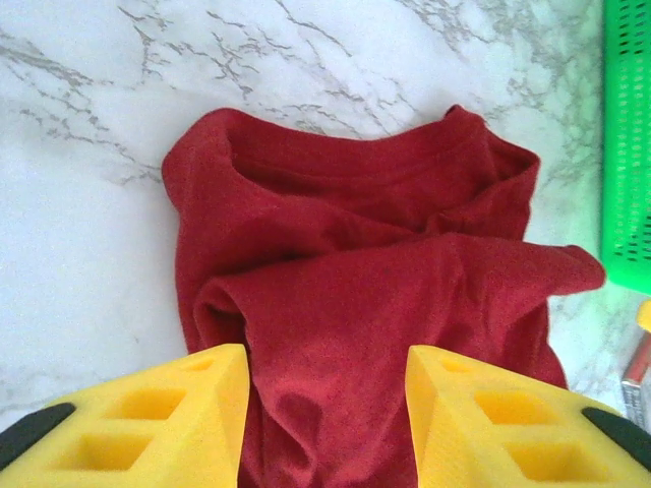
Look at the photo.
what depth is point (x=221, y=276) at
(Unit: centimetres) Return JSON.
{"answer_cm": 14.4}
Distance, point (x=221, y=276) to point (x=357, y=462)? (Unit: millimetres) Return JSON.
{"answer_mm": 102}
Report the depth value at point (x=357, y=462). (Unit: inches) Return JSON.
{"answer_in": 6.8}
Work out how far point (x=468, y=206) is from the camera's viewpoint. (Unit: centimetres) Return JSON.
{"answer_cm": 23.9}
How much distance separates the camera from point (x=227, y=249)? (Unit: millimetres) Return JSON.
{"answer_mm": 143}
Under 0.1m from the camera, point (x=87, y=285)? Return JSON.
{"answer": false}
